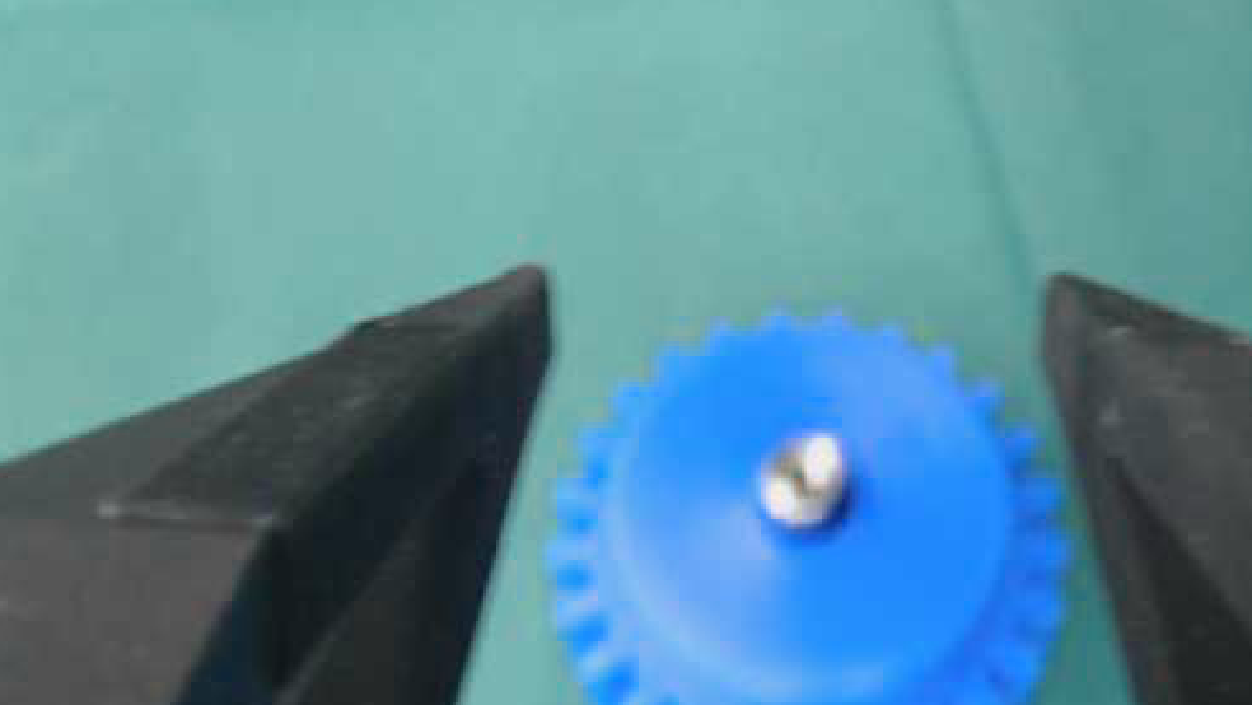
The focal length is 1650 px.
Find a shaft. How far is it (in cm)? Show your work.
Pixel: (802, 479)
Edges: (762, 482), (846, 482)
Size in pixels = 846 - 762 = 84 px
True size ≈ 1.2 cm
Distance from the camera = focal length * true size / size in pixels = 1650 * 1.2 / 84 = 23.6 cm
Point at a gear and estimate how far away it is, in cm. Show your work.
Pixel: (802, 642)
Edges: (548, 554), (1067, 554)
Size in pixels = 1067 - 548 = 519 px
True size ≈ 7.9 cm
Distance from the camera = focal length * true size / size in pixels = 1650 * 7.9 / 519 = 25.1 cm
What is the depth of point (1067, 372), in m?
0.16
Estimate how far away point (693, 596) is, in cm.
23.4
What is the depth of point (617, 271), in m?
0.31
